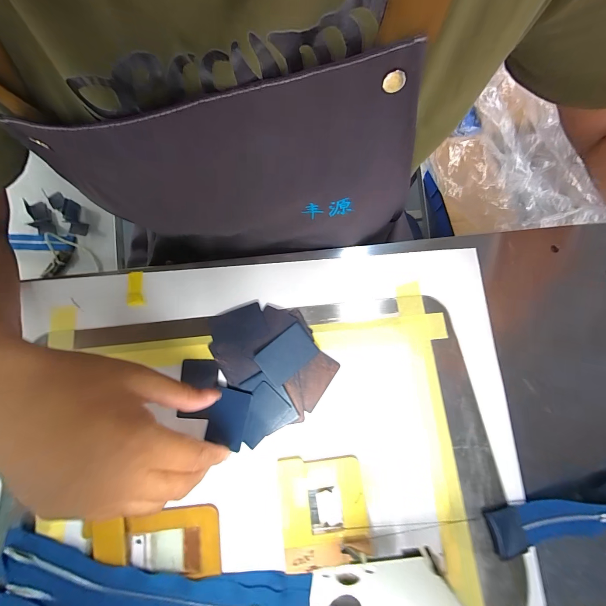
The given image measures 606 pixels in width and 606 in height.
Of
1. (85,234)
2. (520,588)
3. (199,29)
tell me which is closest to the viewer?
(199,29)

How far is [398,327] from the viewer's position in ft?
0.853

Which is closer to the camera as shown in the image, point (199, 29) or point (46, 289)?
point (199, 29)

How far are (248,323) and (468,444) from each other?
222mm

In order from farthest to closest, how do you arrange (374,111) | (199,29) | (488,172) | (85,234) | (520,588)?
1. (85,234)
2. (488,172)
3. (520,588)
4. (374,111)
5. (199,29)

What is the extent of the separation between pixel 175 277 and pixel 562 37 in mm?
346

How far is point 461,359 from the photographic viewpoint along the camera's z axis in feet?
0.837

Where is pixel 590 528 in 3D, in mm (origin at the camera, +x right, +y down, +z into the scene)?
(232, 182, 224)

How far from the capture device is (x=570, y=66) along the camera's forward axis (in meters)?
0.201

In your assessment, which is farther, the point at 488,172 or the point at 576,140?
the point at 488,172

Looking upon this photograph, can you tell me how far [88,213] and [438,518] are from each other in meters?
0.753

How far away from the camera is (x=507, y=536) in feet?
0.743

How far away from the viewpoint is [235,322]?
0.262 m

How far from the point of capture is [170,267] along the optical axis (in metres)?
0.282

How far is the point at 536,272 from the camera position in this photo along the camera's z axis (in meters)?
0.323

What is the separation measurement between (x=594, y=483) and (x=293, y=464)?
0.258m

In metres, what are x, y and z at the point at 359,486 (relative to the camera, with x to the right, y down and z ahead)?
(0.048, 0.156, 0.236)

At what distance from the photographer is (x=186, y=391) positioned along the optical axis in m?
0.203

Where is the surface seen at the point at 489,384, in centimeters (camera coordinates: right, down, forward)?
(16.8, 7.3, 25.1)

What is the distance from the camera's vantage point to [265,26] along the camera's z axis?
0.425ft

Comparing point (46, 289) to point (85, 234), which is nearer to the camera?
point (46, 289)

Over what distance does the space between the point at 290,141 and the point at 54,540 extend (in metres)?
0.372

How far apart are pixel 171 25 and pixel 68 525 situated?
36.9 cm
